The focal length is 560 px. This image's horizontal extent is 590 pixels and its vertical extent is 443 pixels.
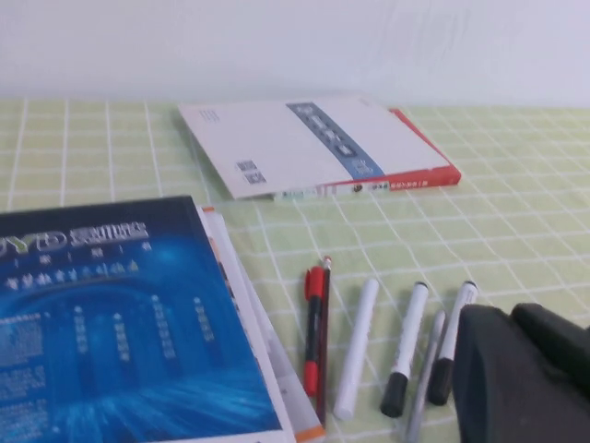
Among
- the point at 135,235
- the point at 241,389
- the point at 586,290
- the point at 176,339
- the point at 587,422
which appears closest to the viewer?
the point at 587,422

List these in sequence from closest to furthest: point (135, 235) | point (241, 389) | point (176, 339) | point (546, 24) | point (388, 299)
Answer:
point (241, 389)
point (176, 339)
point (135, 235)
point (388, 299)
point (546, 24)

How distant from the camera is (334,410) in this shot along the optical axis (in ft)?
1.338

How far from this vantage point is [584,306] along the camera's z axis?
54.1cm

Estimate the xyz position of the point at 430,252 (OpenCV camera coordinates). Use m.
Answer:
(0.146, 0.024, 0.578)

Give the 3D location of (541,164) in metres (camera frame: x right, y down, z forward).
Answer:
(0.340, -0.087, 0.759)

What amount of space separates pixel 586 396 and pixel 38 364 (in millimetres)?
355

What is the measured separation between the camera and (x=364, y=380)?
437mm

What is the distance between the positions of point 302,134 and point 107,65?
0.263 meters

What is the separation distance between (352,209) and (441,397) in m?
0.248

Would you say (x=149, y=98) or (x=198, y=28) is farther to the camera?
(x=149, y=98)

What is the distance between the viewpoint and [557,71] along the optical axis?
888 mm

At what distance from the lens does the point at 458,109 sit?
2.848 feet

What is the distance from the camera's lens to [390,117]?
769mm

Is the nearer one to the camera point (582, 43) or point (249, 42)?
point (249, 42)

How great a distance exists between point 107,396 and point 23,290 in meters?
0.115

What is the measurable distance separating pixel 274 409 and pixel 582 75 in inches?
32.01

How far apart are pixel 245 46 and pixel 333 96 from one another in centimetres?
14.4

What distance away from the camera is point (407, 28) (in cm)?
77.5

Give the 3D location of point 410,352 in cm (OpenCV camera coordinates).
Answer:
(9.8, 9.9, 45.3)

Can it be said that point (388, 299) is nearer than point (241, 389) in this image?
No

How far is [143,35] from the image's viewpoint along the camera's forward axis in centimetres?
69.8

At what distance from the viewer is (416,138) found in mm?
730
